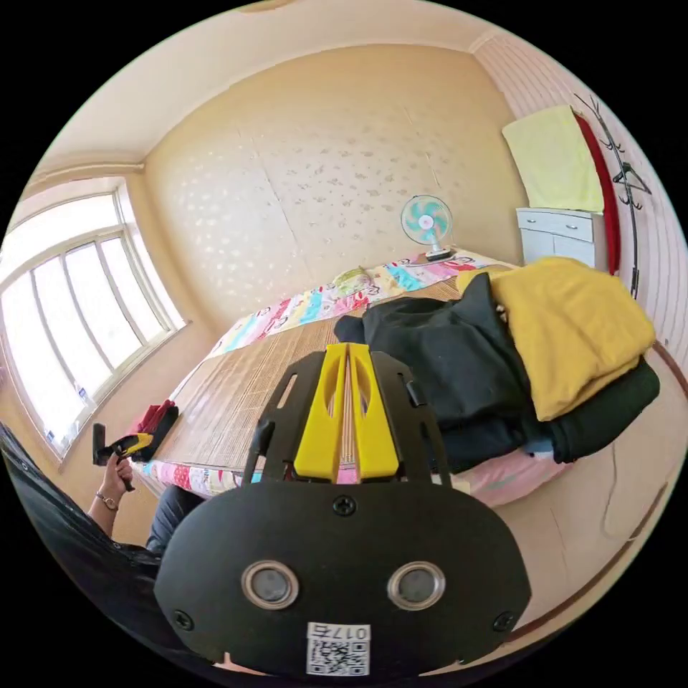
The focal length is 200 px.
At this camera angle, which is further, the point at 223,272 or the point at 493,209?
the point at 223,272

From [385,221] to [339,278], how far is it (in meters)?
0.690

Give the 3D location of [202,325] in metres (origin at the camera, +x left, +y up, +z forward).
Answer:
(1.726, 0.312, 2.112)

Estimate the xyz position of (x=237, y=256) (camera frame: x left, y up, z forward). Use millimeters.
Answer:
(1117, 1000, 1831)

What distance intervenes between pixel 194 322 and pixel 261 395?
76.20 inches

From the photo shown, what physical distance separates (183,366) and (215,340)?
59.0 centimetres

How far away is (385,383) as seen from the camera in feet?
0.296

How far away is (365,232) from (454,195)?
0.926 meters

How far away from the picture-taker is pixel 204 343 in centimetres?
206.5

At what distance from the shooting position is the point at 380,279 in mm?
1518

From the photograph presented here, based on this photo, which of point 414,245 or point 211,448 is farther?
point 414,245

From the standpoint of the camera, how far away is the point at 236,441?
61.4 cm

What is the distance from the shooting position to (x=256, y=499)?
0.144ft

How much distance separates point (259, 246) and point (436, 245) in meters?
1.689

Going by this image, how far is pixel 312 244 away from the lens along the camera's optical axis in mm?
1759

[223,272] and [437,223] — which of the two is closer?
[437,223]

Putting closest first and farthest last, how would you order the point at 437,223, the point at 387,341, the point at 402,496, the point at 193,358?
the point at 402,496
the point at 387,341
the point at 437,223
the point at 193,358

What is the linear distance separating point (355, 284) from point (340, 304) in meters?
0.285

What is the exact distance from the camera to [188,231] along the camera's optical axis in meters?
1.657

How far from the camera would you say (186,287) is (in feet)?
6.535

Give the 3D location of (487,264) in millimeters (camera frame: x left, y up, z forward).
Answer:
(-945, 556, 1036)

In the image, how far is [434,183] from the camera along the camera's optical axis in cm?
131.5

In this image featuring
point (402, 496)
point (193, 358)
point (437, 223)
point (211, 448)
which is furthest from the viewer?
point (193, 358)
